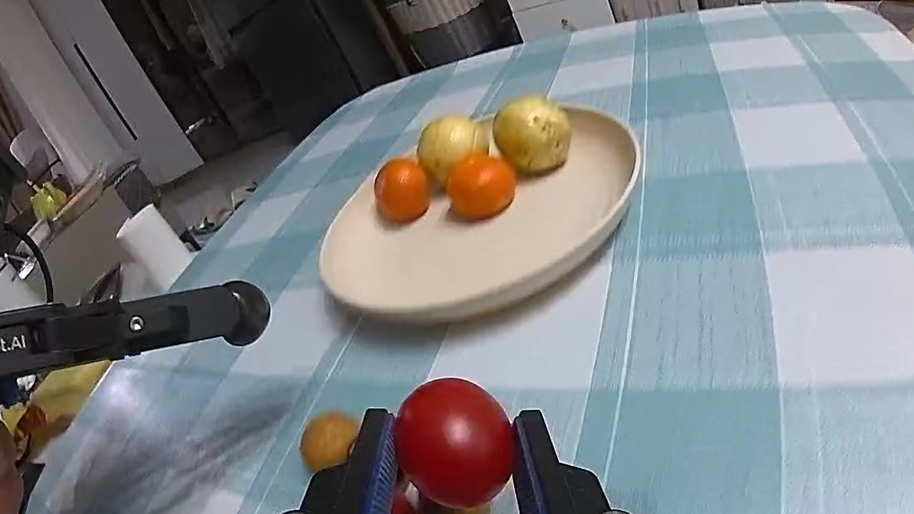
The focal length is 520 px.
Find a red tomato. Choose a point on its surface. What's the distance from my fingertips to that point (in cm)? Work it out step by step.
Where the fingertips would meet: at (456, 444), depth ≈ 12.9 cm
Red tomato: at (453, 435), depth ≈ 10.9 cm
Forward = object depth - fingertip depth = 10.9 - 12.9 = -2.0 cm
Right of the fingertips ≈ -0.1 cm
Down from the fingertips ≈ -0.8 cm
Distance = sqrt(forward^2 + right^2 + down^2) = sqrt((-2.0)^2 + (-0.1)^2 + (-0.8)^2) = 2.2 cm
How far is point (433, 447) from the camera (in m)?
0.11
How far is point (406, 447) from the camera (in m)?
0.11
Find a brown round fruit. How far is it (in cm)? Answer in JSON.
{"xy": [326, 439], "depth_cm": 19.7}
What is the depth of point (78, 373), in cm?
54.6
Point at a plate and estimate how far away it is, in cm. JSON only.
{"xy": [438, 268], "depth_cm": 28.7}
